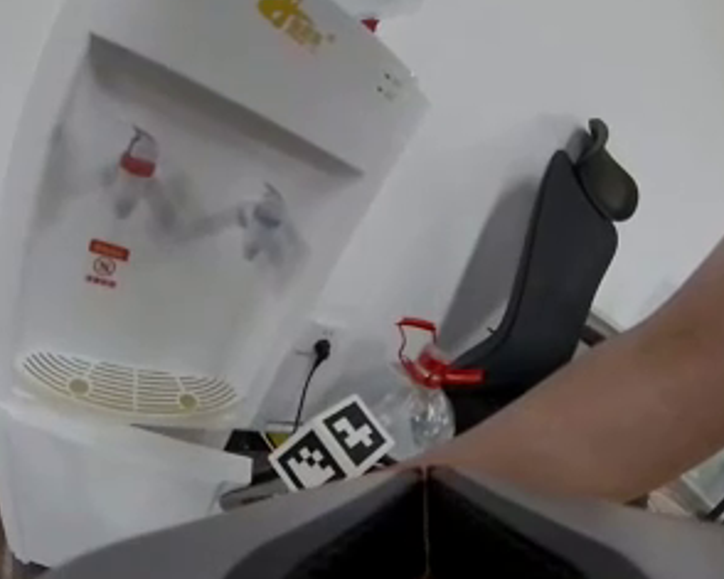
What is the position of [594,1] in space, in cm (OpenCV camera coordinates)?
(51.8, -68.0, 62.9)

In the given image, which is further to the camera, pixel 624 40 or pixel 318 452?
pixel 624 40

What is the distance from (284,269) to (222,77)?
0.190 meters

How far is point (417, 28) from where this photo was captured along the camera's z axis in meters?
0.547

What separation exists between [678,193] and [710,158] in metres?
0.358

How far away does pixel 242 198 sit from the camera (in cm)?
32.0

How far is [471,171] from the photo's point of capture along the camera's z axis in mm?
754

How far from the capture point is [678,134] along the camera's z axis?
1039mm

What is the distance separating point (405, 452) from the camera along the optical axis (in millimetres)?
622

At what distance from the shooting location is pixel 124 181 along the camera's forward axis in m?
0.264

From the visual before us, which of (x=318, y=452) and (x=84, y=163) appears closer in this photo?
(x=84, y=163)

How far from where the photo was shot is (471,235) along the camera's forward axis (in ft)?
2.792

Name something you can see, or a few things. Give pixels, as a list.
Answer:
- water dispenser (198, 205)

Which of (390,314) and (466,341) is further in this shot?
(466,341)

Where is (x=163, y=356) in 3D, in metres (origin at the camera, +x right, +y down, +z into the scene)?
(-0.215, 0.071, 0.380)

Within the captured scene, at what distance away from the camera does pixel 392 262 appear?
793mm

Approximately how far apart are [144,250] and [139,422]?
0.577ft

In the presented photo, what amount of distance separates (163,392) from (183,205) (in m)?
0.201
